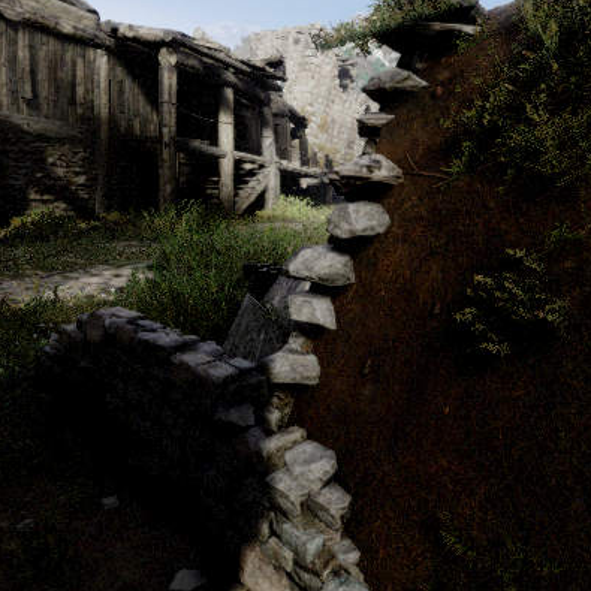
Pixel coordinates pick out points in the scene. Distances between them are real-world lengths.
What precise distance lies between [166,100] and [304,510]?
11.9 m

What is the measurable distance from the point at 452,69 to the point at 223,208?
41.7ft

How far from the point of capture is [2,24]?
1098cm

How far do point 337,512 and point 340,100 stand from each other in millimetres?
30839

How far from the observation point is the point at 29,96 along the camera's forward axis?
37.7 ft

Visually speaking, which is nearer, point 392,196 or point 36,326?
point 392,196

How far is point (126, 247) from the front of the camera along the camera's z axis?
9.09 m

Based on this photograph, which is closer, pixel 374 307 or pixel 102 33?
pixel 374 307

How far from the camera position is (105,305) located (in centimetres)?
588

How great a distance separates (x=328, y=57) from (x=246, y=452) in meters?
30.1

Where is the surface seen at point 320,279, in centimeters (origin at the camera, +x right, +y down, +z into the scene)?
(15, -9, 248)

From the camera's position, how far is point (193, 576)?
2.51 m

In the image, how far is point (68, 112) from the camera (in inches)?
492

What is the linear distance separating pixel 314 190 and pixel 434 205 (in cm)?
2173

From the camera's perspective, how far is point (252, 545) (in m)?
2.44

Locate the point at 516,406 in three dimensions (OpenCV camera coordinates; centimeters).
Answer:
(80, 39, 165)

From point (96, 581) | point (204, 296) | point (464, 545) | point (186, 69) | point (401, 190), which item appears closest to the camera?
point (464, 545)

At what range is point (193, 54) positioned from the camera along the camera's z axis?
551 inches

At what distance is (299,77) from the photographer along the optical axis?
28.1 meters

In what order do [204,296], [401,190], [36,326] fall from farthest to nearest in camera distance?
[36,326] → [204,296] → [401,190]

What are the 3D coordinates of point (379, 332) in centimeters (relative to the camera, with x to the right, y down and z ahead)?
(42, 18, 231)

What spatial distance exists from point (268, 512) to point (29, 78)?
12400 mm
